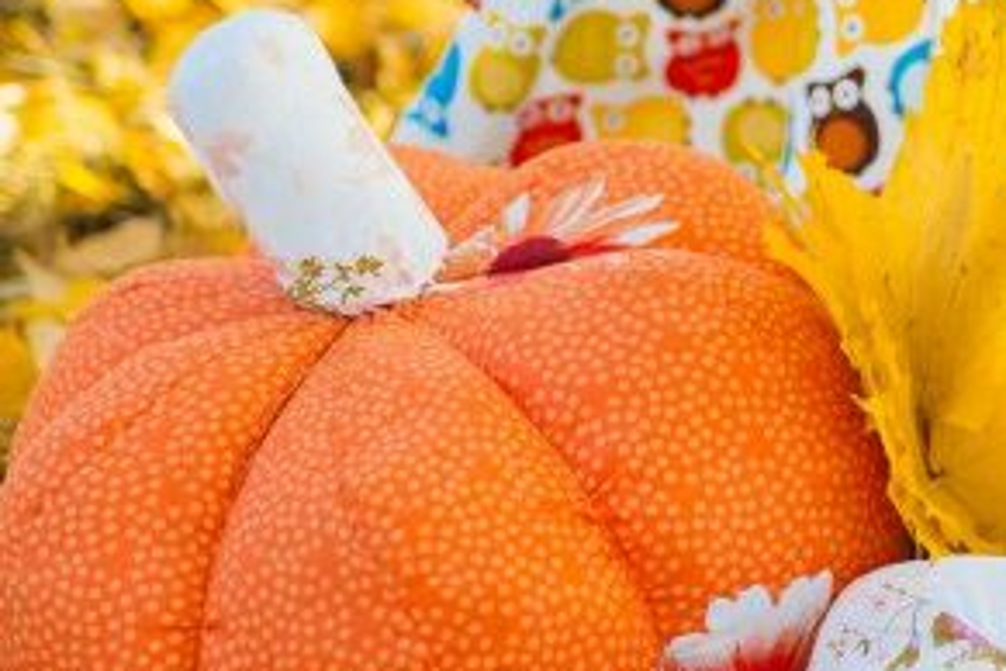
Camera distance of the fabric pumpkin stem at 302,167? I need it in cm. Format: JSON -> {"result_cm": 97.9}
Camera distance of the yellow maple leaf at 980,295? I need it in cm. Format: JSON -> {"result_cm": 97.7}
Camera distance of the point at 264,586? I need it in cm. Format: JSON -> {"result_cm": 91.3}
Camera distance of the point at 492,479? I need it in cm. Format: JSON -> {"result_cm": 92.2}
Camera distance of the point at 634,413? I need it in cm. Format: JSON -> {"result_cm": 94.6}
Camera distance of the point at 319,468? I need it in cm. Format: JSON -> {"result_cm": 92.1}
